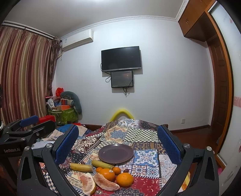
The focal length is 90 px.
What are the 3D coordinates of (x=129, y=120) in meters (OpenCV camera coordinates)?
(0.117, 0.208, 0.916)

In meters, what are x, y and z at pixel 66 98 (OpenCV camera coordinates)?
(-1.074, -0.036, 1.759)

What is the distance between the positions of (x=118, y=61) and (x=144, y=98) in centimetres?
82.0

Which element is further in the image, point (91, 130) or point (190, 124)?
point (190, 124)

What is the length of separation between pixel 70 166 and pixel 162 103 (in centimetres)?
165.9

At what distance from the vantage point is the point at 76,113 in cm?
185.9

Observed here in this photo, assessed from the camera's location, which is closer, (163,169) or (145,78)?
(163,169)

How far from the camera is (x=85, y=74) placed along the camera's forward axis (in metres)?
1.812

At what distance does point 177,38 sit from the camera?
4.294 feet

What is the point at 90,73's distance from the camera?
1788 mm

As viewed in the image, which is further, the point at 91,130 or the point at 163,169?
the point at 91,130

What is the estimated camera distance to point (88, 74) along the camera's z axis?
180.2cm

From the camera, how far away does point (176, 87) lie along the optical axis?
4.857 feet

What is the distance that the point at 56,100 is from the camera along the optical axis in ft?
5.708

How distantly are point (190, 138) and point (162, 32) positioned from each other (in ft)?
7.134

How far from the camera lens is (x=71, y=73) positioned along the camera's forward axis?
1.879m

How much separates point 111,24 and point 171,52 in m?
1.390
